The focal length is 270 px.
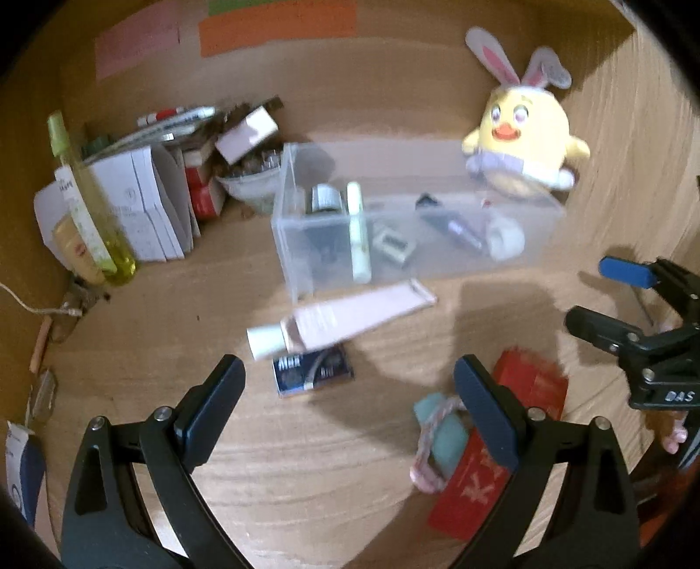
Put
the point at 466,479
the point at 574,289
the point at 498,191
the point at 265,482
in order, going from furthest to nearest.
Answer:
the point at 498,191 > the point at 574,289 > the point at 265,482 > the point at 466,479

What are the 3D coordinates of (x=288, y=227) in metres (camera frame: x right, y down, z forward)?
(-0.038, -0.035, 0.162)

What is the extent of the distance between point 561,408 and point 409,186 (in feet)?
0.979

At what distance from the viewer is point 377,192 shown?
1.074 feet

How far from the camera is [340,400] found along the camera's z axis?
0.527ft

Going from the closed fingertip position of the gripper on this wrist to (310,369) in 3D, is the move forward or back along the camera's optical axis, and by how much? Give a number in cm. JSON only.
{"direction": "forward", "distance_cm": 3.7}

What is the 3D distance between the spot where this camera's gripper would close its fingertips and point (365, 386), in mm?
51

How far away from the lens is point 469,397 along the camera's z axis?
91 mm

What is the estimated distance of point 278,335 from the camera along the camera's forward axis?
6.78 inches

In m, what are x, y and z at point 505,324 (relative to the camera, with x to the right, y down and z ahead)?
(0.130, 0.035, 0.195)

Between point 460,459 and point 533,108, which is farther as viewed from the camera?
point 533,108

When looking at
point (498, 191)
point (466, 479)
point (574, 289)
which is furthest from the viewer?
point (498, 191)

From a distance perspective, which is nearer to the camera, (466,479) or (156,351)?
(466,479)

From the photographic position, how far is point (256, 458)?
0.132m

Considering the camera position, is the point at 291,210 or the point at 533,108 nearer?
the point at 291,210

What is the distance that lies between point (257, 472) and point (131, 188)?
267 millimetres

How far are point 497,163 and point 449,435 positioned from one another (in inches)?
12.55

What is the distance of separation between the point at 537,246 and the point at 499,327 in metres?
0.103

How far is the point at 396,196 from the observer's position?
0.330 metres

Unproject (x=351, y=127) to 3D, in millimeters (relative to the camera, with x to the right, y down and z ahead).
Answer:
(3, -229, 350)

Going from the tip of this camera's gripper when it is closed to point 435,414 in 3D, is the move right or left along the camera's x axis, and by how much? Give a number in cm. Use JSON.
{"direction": "right", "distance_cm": 5.0}

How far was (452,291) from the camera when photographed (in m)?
0.222

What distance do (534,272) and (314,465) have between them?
0.879 feet

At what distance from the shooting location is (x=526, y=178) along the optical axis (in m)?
0.231

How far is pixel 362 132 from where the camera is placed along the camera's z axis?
0.358m

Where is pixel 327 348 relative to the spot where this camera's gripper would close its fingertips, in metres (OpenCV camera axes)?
(-0.015, 0.010, 0.049)

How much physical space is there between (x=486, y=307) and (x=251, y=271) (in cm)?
21.5
